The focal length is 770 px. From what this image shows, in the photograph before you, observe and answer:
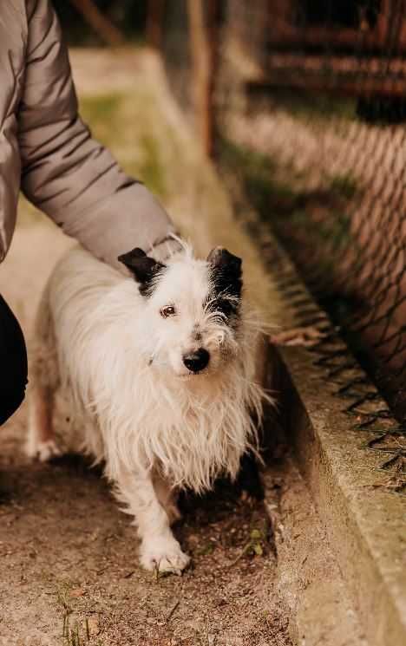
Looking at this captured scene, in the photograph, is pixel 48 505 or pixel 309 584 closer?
pixel 309 584

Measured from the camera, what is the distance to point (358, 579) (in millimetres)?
1903

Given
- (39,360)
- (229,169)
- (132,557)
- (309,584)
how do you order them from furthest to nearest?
(229,169) → (39,360) → (132,557) → (309,584)

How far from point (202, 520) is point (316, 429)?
0.61m

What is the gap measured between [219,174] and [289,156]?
22.0 inches

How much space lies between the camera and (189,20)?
6.46 m

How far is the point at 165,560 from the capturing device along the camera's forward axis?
244cm

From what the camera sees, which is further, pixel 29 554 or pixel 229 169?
pixel 229 169

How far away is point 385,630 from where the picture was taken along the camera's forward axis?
1707 mm

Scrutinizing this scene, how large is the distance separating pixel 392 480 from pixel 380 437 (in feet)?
0.75

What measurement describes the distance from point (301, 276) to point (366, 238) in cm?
58

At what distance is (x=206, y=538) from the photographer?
8.64 feet

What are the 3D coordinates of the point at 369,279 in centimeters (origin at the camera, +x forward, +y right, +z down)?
(348, 76, -20)

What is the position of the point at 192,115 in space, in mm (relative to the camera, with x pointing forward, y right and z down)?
(6621, -93, -1783)

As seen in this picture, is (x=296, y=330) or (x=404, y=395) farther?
(x=296, y=330)

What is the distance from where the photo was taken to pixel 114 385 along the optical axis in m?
2.40

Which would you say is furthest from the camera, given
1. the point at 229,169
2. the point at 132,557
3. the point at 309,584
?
the point at 229,169

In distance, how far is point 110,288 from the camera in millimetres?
2654

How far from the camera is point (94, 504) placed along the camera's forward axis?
2.81m

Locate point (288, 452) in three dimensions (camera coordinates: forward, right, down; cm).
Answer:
(269, 30, 45)

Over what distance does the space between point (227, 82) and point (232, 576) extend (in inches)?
183

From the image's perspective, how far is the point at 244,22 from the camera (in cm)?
717

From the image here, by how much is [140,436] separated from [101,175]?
91cm
